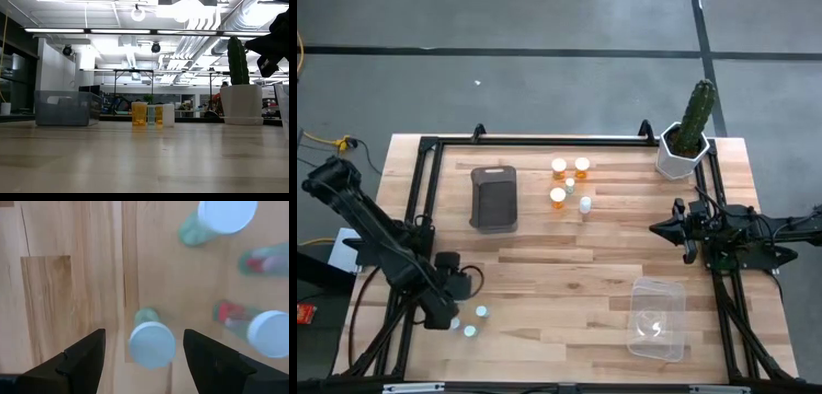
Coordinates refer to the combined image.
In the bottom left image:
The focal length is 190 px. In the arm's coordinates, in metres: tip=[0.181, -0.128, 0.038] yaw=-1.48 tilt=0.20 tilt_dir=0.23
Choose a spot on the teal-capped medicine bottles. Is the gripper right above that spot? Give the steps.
Teal-capped medicine bottles: pixel (264, 328)
Where the gripper would land: (148, 336)
Error right in the picture ≈ 0.065 m
Error up in the picture ≈ 0.006 m
Picture right, in the arm's axes = (cos(yaw), sin(yaw)) = (cos(-1.48), sin(-1.48)) = (0.091, -0.996)
Picture up, in the arm's axes = (-sin(yaw), cos(yaw)) = (0.996, 0.091)
Move = error right · picture right + error up · picture up = 0.065 · (0.091, -0.996) + 0.006 · (0.996, 0.091) = (0.012, -0.064) m
New position = tip + move = (0.181, -0.128) + (0.012, -0.064) = (0.193, -0.192) m
Length of the move = √(0.012² + (-0.064)²) = 0.065 m
Lined up (within 0.02 m)? 0.065 ≥ 0.02, so no
